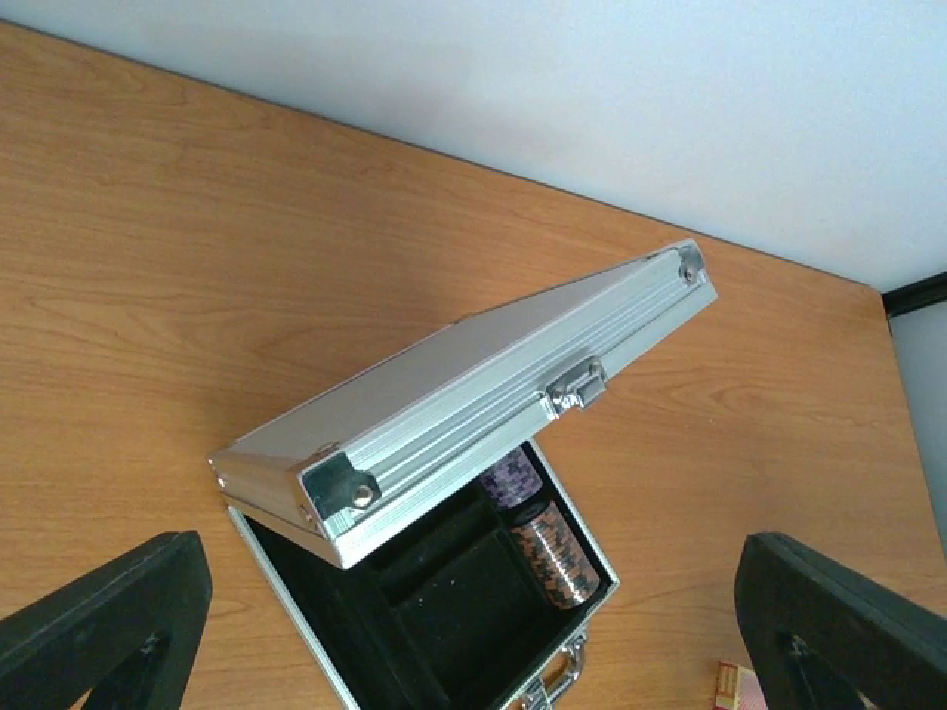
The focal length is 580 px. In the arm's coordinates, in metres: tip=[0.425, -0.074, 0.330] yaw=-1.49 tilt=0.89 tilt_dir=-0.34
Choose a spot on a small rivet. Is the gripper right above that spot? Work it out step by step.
Small rivet: at (363, 496)
Where the gripper would land: (345, 568)
Gap right in the picture ≈ 0.004 m
Gap up in the picture ≈ 0.020 m
Picture right, in the arm's axes = (cos(yaw), sin(yaw)) = (cos(-1.49), sin(-1.49)) = (0.081, -0.997)
Picture up, in the arm's axes = (-sin(yaw), cos(yaw)) = (0.997, 0.081)
Move = gap right * picture right + gap up * picture up = 0.004 * (0.081, -0.997) + 0.020 * (0.997, 0.081) = (0.020, -0.002) m
Target = tip + move = (0.425, -0.074) + (0.020, -0.002) = (0.445, -0.076) m
Length of the move = sqrt(0.020^2 + (-0.002)^2) = 0.02010 m
Lined up (within 0.02 m)? 0.02010 >= 0.02, so no
